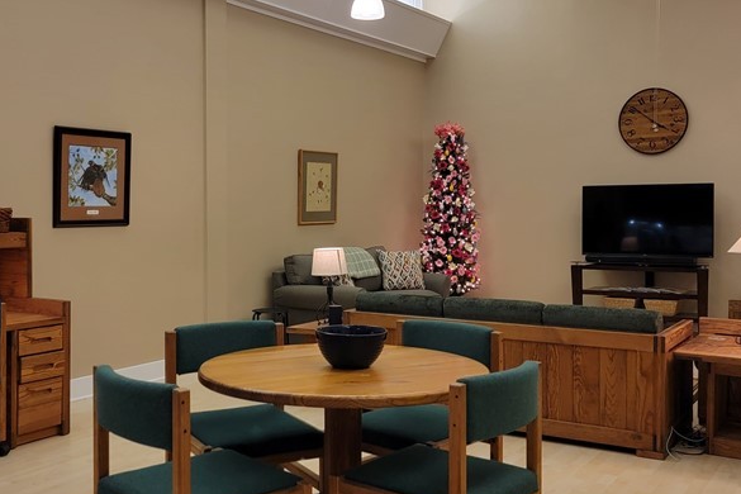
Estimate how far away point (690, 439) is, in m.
4.795
